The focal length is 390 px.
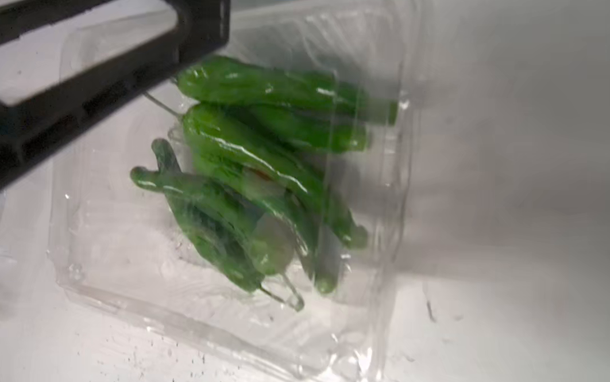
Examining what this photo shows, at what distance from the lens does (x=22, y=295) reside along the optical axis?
0.306 m

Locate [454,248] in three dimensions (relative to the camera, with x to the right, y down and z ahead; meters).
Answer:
(0.062, 0.023, 0.168)

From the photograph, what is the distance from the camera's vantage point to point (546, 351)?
0.152 meters

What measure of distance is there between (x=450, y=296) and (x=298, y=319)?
73 mm

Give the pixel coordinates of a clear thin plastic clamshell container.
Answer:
(111,260)

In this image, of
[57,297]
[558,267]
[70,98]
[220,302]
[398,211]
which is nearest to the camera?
[70,98]

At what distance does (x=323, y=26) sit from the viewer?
20.0cm

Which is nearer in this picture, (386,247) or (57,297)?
(386,247)

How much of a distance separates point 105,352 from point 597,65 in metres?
0.306

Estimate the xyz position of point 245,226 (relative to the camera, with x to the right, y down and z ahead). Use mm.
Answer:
(-29, 16, 180)

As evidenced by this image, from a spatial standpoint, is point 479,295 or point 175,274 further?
point 175,274

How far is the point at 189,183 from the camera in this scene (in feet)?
0.626

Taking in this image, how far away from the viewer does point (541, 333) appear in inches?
6.02

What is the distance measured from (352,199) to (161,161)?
10.5 cm

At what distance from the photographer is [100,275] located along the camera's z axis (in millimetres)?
263

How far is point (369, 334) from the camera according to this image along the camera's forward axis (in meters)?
0.180

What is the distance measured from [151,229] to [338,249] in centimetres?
13.3

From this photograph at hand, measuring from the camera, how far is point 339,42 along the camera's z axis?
0.196 meters
